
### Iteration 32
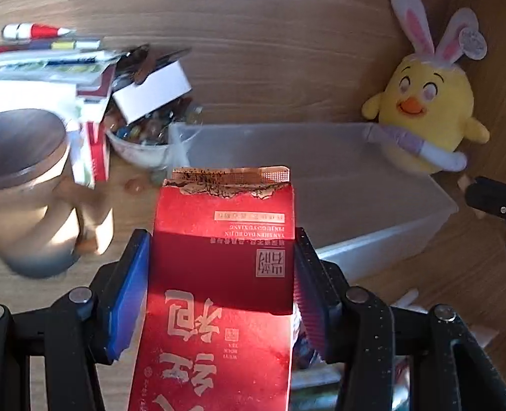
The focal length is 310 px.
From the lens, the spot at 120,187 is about three hundred two millimetres away.
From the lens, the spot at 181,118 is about three hundred ten millimetres away.
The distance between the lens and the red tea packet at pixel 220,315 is one hundred millimetres.

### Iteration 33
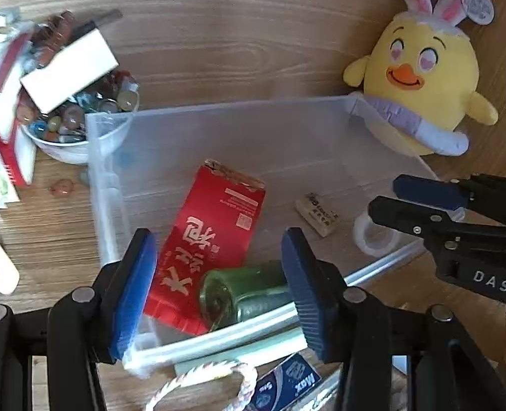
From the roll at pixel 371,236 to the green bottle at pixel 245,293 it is one hundred twenty-two millimetres.
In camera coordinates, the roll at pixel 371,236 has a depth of two hundred thirty-six millimetres.
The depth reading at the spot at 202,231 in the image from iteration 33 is two hundred thirteen millimetres.
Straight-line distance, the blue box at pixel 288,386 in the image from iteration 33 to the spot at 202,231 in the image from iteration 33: one hundred twenty-two millimetres.
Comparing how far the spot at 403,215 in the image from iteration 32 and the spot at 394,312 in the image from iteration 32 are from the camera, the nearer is the spot at 394,312 in the image from iteration 32.
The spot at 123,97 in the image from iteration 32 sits two hundred sixty millimetres from the camera.
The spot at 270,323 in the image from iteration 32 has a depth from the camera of one hundred millimetres.
